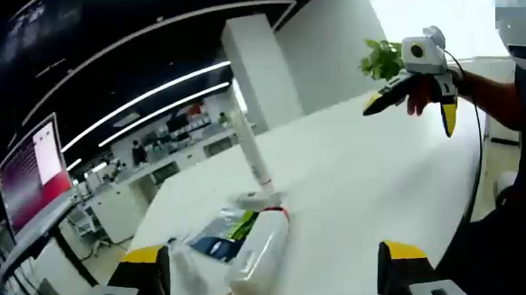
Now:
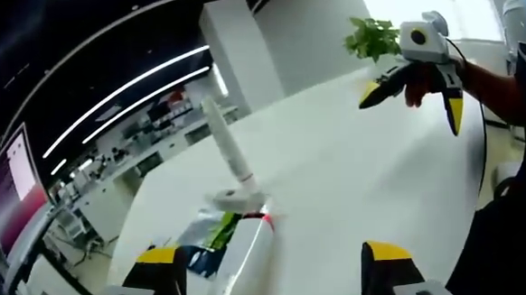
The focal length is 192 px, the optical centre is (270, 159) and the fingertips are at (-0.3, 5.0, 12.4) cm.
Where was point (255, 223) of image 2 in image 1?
[275, 215]
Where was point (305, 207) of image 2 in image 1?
[317, 207]
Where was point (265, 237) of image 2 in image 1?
[283, 228]
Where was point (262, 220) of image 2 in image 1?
[281, 213]
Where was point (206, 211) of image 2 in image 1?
[228, 210]
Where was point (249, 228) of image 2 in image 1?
[270, 218]
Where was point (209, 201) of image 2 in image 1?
[231, 201]
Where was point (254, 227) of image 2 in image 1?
[274, 217]
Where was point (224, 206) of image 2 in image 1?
[245, 205]
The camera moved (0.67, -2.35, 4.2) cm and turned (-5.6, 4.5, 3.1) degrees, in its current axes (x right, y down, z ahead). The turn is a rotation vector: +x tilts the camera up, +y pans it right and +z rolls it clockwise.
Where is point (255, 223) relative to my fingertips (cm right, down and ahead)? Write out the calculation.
In image 1: (275, 215)
Lens distortion: small
With the camera's turn undone = (275, 215) rotated by (5.6, -4.5, -3.1) degrees = (262, 195)
Disparity in y = 195 - 223 = -28 px
Pixels from centre = 195 - 159 = 36 px
Depth = (focal length * move down - pixels from centre * move ahead) / disparity = (192 * (-2.35) - 36 * 4.2) / (-28) = (-451.2 - 151.2) / (-28) = -602.4 / (-28) = 21.5 cm
Right of the camera: about -1.7 cm
Down from the camera: about 7.5 cm
From the fingertips = (right, down, depth) - fingertips = (-1.7, 7.5, 21.5) - (-0.3, 5.0, 12.4) = (-1.4, 2.5, 9.1) cm
Is that point where the fingertips would close? no
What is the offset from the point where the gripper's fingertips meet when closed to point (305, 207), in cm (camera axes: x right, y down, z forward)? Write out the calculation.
In image 1: (317, 207)
Lens distortion: small
With the camera's turn undone = (317, 207) rotated by (5.6, -4.5, -3.1) degrees = (302, 185)
Disparity in y = 185 - 207 = -22 px
Pixels from centre = 185 - 159 = 26 px
Depth = (focal length * move down - pixels from centre * move ahead) / disparity = (192 * (-2.35) - 26 * 4.2) / (-22) = (-451.2 - 109.2) / (-22) = -560.4 / (-22) = 25.5 cm
Right of the camera: about 4.8 cm
Down from the camera: about 6.7 cm
From the fingertips = (right, down, depth) - fingertips = (4.8, 6.7, 25.5) - (-0.3, 5.0, 12.4) = (5.1, 1.7, 13.1) cm
Is that point where the fingertips would close? no
